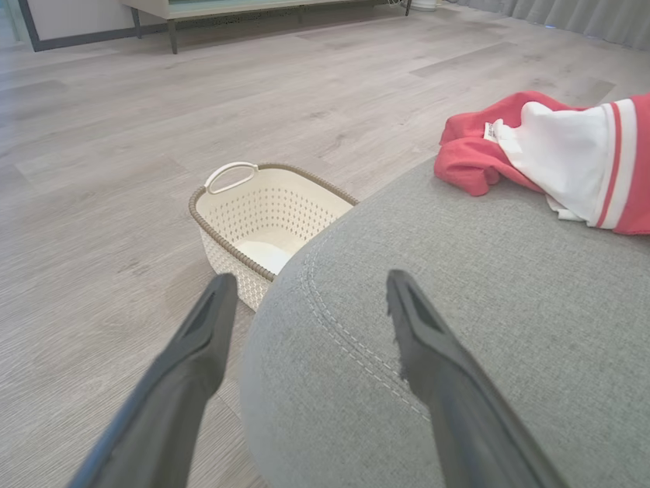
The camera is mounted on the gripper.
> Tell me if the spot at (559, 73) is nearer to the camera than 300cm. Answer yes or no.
Yes.
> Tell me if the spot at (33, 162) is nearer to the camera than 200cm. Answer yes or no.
Yes.
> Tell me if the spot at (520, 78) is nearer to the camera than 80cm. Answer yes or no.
No.
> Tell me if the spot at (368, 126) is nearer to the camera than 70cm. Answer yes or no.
No.
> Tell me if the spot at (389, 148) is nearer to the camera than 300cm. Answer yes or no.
Yes.
